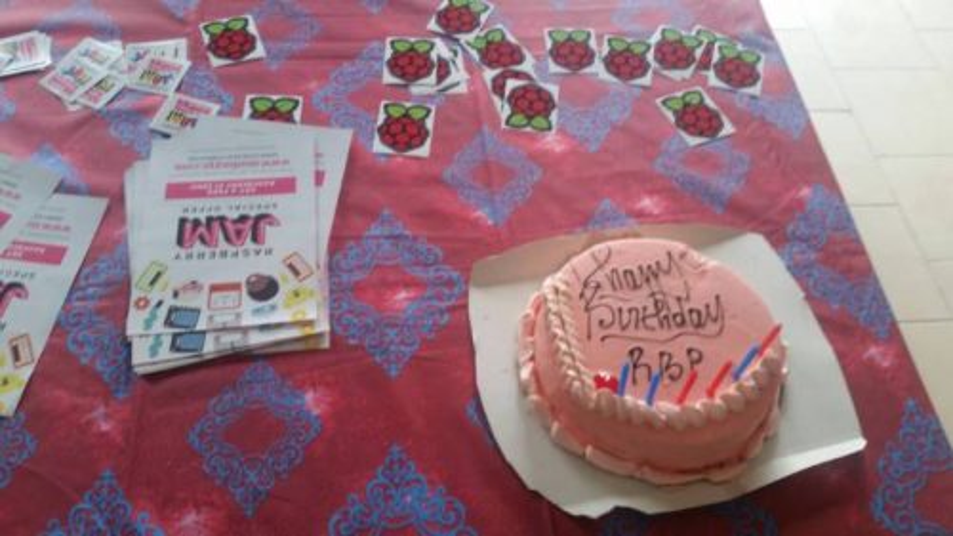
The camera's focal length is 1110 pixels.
the small printed card near column 696, row 117 size along longest axis: 7.2 cm
width (the white paper slip near column 225, row 235): 16.4 cm
camera-to-white paper slip near column 225, row 235 distance: 89.8 cm
front-most of the small printed card near column 696, row 117, the white paper cake board: the white paper cake board
